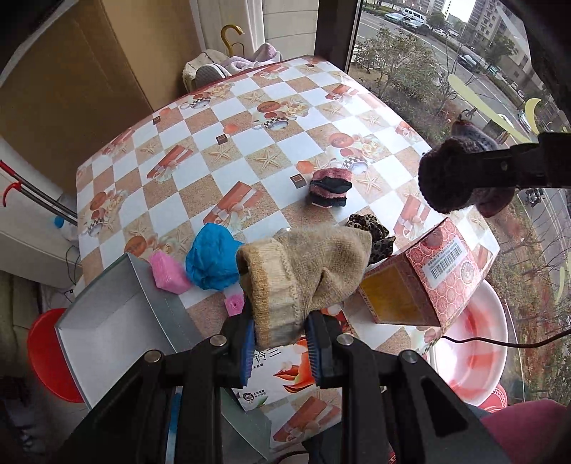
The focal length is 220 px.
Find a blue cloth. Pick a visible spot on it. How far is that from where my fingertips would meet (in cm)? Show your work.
Where the fingertips would meet: pixel (279, 301), depth: about 13.1 cm
Blue cloth: pixel (211, 258), depth: about 25.8 cm
Forward = object depth - fingertip depth = 25.8 - 13.1 = 12.7 cm
Right of the fingertips: about -8.4 cm
Down from the fingertips: about -1.7 cm
Total distance = sqrt(forward^2 + right^2 + down^2) = sqrt(12.7^2 + (-8.4)^2 + (-1.7)^2) = 15.3 cm
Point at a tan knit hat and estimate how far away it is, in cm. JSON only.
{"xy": [300, 271], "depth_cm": 9.9}
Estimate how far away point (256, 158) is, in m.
0.368
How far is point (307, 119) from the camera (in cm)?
40.0
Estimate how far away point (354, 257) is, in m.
0.106
